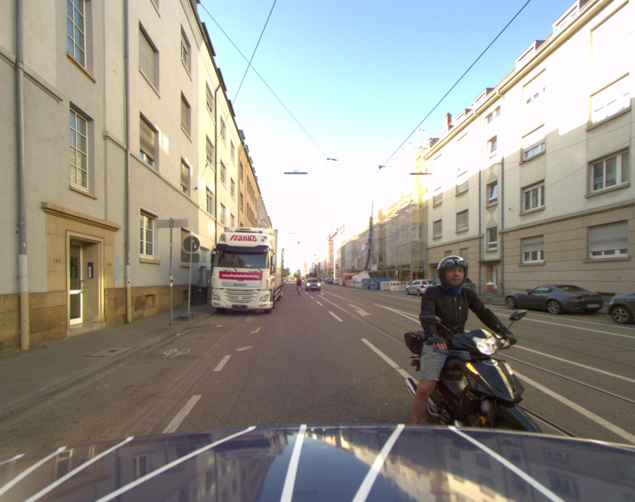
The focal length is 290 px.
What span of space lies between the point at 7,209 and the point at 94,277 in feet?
9.00

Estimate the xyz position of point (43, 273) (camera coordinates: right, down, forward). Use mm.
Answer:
(-5835, 487, 5832)

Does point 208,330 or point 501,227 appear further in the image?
point 501,227

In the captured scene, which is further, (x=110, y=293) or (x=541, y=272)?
(x=541, y=272)

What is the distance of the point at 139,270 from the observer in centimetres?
969

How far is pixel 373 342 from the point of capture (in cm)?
720

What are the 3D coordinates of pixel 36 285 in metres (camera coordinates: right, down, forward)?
(-5.81, 0.71, 5.63)

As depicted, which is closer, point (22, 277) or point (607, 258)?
point (22, 277)

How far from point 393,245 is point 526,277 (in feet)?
61.7

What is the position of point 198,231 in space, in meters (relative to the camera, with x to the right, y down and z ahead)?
(-6.78, -1.03, 16.23)

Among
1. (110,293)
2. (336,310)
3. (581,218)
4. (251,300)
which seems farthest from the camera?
(581,218)

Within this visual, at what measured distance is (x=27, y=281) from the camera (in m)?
5.46

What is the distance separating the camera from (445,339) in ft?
8.27

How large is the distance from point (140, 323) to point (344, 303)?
11099 millimetres

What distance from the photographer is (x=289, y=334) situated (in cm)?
828

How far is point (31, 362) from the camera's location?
482 centimetres

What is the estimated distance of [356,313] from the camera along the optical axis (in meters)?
12.7

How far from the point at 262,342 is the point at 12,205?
576cm

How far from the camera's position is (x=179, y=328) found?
28.1 ft

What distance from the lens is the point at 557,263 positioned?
16.7 meters

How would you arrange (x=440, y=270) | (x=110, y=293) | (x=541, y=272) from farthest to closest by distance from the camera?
1. (x=440, y=270)
2. (x=541, y=272)
3. (x=110, y=293)

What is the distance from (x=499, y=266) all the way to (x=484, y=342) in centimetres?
2189

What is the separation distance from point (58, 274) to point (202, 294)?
845cm
